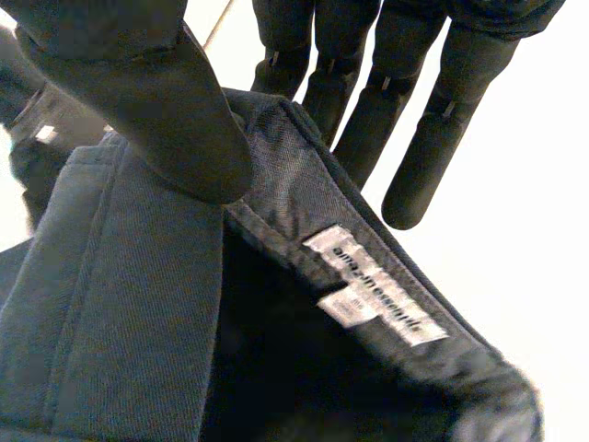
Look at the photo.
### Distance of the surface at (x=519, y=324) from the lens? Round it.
around 59 centimeters

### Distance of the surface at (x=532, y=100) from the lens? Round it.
around 59 centimeters

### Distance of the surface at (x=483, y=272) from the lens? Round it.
around 62 centimeters

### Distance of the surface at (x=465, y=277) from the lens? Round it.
around 63 centimeters

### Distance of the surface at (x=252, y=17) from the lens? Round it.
around 84 centimeters

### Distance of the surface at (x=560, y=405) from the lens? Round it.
around 56 centimeters

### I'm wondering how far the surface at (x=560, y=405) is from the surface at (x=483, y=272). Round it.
around 23 centimeters

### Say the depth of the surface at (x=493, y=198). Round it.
around 61 centimeters

